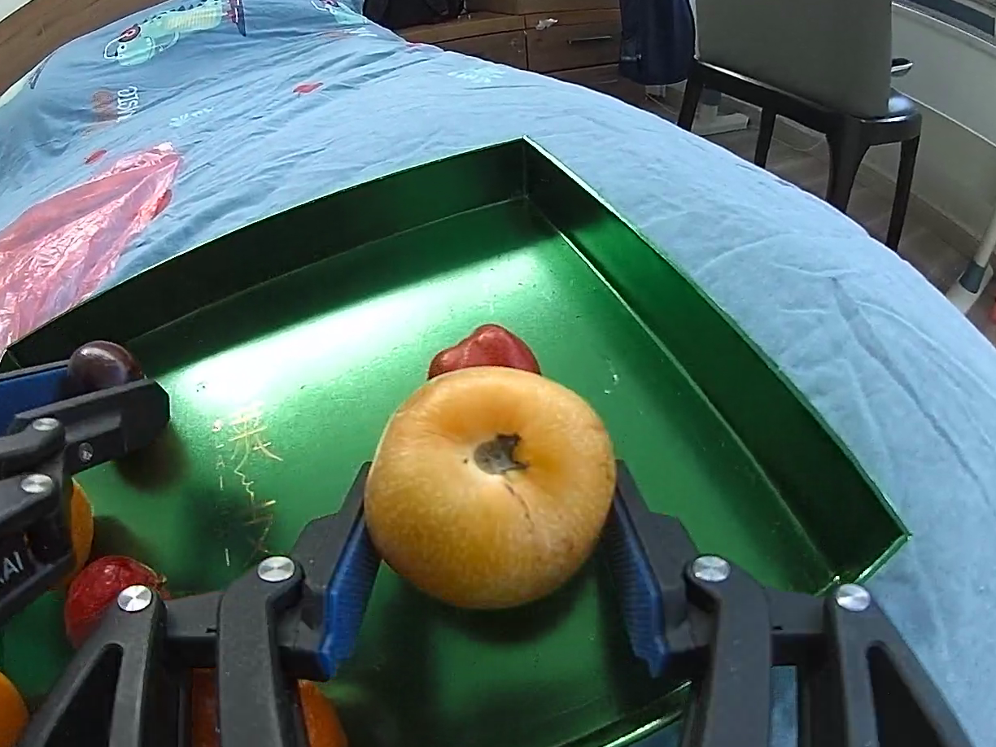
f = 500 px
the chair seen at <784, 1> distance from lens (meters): 0.584
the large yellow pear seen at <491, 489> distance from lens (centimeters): 8.6
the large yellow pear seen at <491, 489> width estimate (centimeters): 4.8
